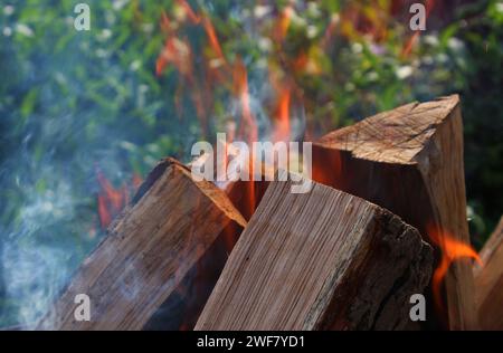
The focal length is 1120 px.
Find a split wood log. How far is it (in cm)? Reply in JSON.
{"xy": [319, 266], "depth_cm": 68.2}
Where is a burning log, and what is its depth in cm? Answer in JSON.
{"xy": [411, 184], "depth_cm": 75.5}
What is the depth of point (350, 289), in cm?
67.4
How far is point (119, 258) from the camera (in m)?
0.756
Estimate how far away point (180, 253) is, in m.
0.754
